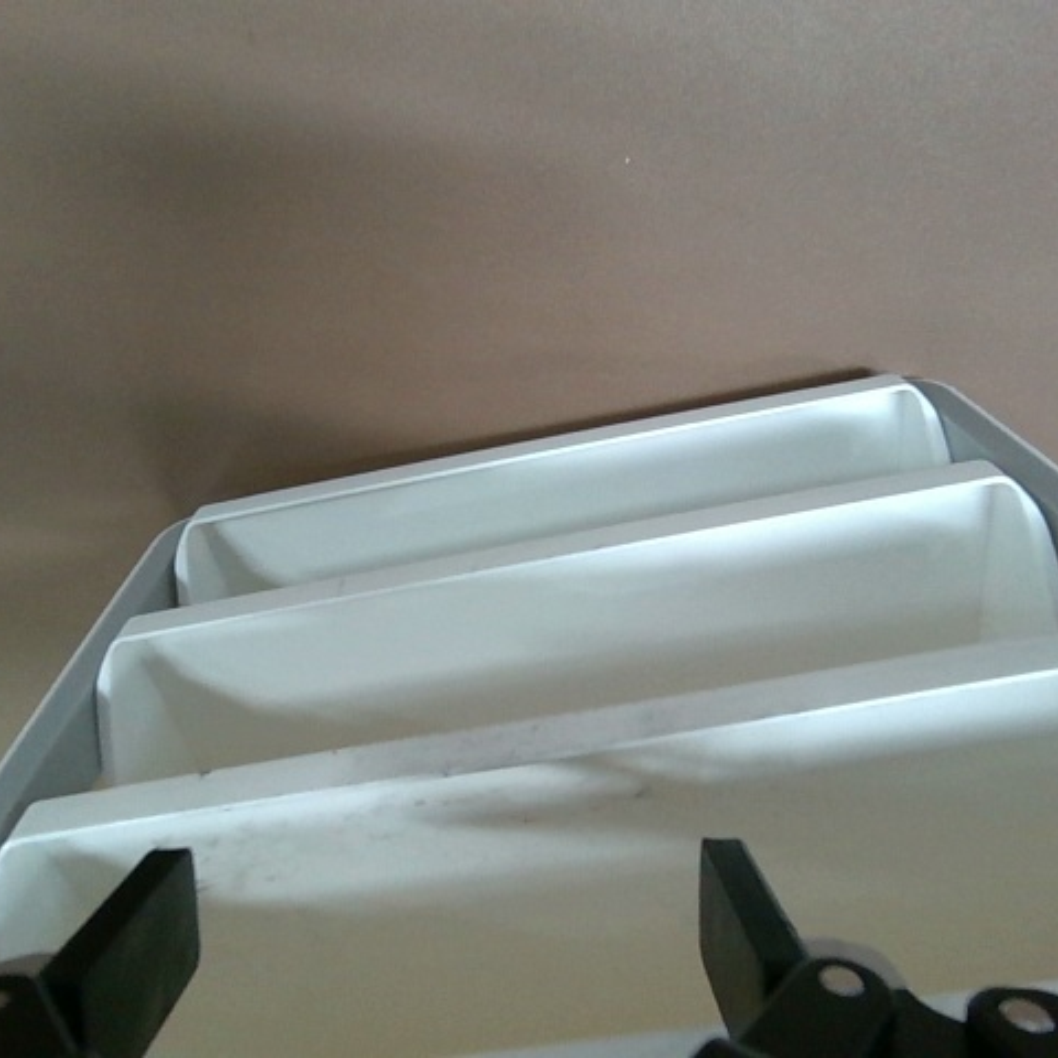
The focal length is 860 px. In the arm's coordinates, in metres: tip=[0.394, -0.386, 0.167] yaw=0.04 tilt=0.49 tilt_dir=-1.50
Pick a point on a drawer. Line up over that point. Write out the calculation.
Drawer: pixel (589, 827)
Spot straight below the gripper: (455, 795)
Offset right in the picture ≈ 0.028 m
Offset up in the picture ≈ -0.010 m
Picture right, in the arm's axes = (cos(yaw), sin(yaw)) = (cos(0.04), sin(0.04)) = (0.999, 0.040)
Picture up, in the arm's axes = (-sin(yaw), cos(yaw)) = (-0.040, 0.999)
Move = offset right × picture right + offset up × picture up = 0.028 × (0.999, 0.040) + (-0.010) × (-0.040, 0.999) = (0.028, -0.009) m
Goal = tip + move = (0.394, -0.386) + (0.028, -0.009) = (0.422, -0.395) m
Distance to move = √(0.028² + (-0.009)²) = 0.029 m
Already lined up (within 0.02 m)? 0.029 ≥ 0.02, so no
